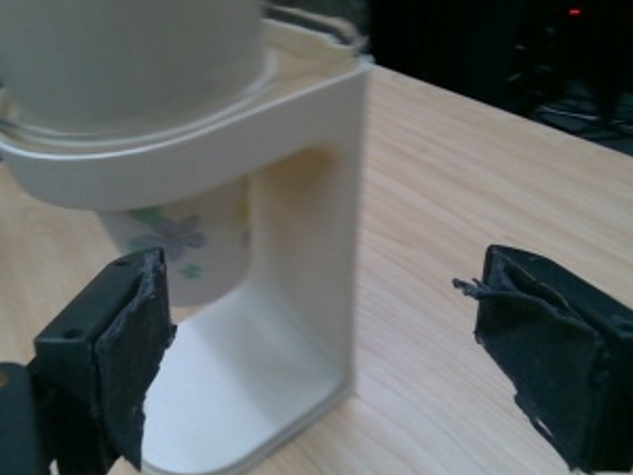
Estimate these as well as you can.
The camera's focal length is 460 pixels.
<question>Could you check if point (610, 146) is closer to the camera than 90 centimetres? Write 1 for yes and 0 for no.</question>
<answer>0</answer>
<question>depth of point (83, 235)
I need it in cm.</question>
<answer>38.1 centimetres</answer>
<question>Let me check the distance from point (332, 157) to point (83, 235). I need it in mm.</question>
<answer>301 millimetres</answer>
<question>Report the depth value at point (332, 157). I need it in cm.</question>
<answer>16.4 centimetres</answer>
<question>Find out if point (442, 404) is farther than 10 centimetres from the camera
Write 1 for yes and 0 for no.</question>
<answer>1</answer>
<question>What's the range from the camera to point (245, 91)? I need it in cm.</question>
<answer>13.1 centimetres</answer>
